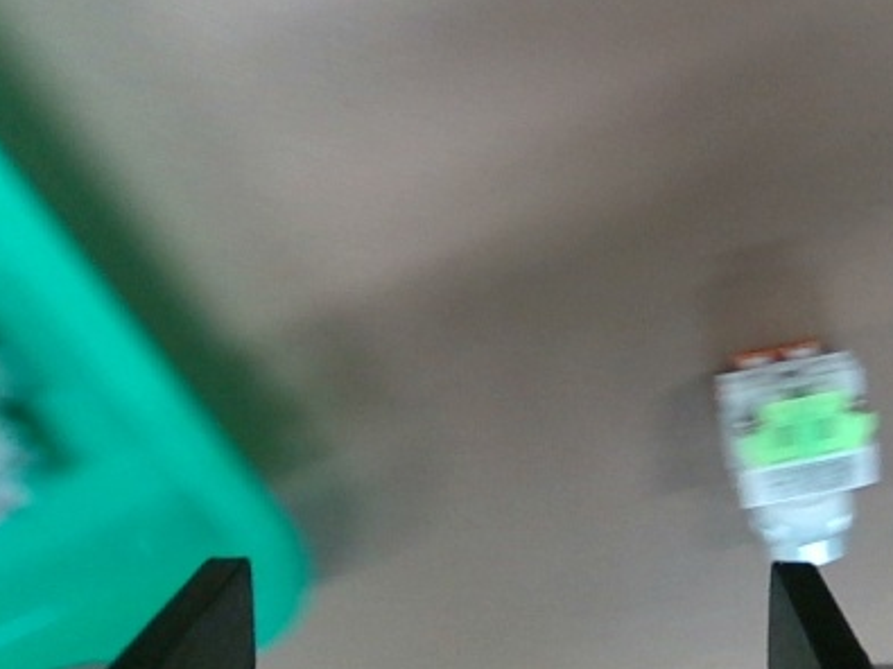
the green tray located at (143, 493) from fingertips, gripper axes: Left 12 centimetres / down 2 centimetres / forward 10 centimetres
